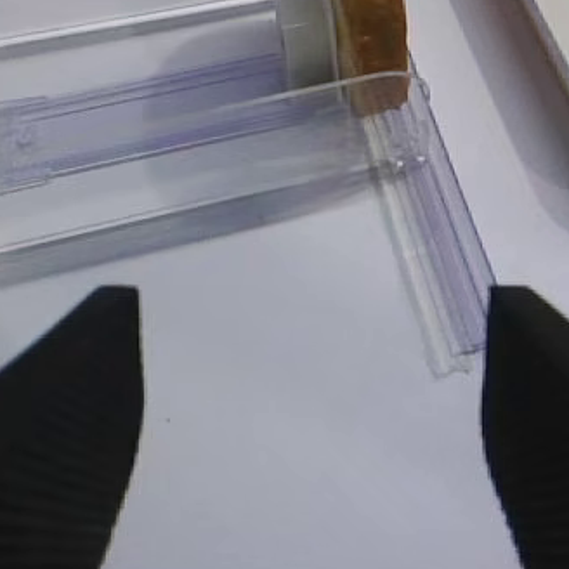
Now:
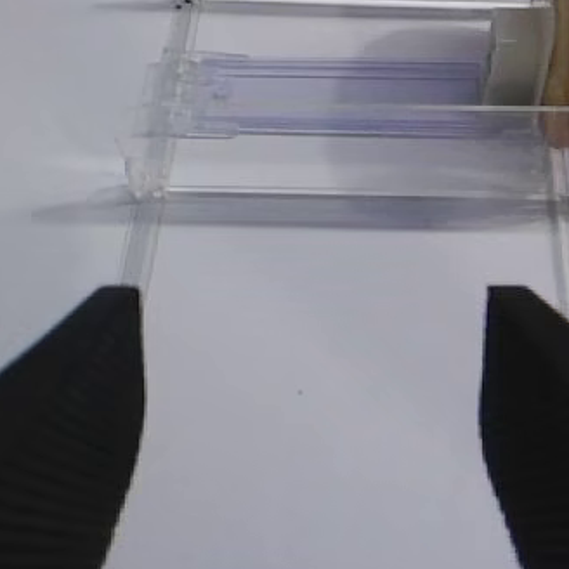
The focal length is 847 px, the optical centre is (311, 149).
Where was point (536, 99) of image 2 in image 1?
[336, 74]
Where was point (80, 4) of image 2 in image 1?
out of view
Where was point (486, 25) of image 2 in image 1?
[273, 14]
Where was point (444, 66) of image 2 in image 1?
[246, 63]
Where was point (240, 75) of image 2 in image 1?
[41, 117]
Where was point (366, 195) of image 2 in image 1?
[196, 207]
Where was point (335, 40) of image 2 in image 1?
[133, 61]
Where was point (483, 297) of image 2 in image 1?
[327, 277]
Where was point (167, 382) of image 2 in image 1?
hidden
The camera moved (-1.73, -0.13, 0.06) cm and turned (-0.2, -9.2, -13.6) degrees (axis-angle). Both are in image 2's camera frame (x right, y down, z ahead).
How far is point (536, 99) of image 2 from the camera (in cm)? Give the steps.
Match in image 1: (336, 74)
Lens distortion: small
With the camera's turn undone = (336, 74) rotated by (0.2, 9.2, 13.6) degrees = (491, 94)
Disparity in x = 491 - 536 = -45 px
Pixels from centre = 491 - 311 = 180 px
Depth = (focal length * move right - pixels from centre * move ahead) / disparity = (847 * (-1.73) - 180 * 0.06) / (-45) = (-1465.31 - 10.8) / (-45) = -1476.11 / (-45) = 32.8 cm
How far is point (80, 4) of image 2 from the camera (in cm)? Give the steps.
Match in image 1: out of view, so can't triangulate
Depth ~ 39.1 cm
